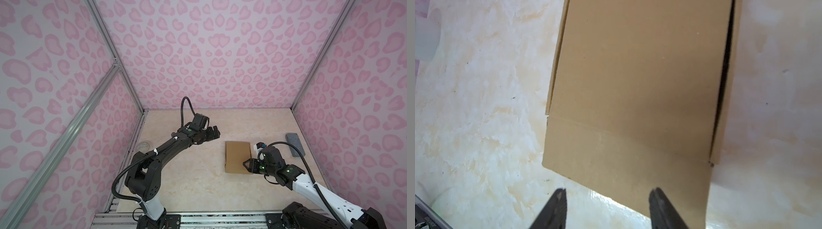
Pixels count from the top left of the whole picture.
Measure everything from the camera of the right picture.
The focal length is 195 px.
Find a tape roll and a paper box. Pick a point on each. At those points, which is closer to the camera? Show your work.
Tape roll: pixel (420, 38), depth ≈ 44.6 cm
Paper box: pixel (645, 50), depth ≈ 14.9 cm
Comparison: 14.9 < 44.6
Answer: paper box
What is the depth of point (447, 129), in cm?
40.4
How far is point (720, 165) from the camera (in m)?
0.159
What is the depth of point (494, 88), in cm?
33.4
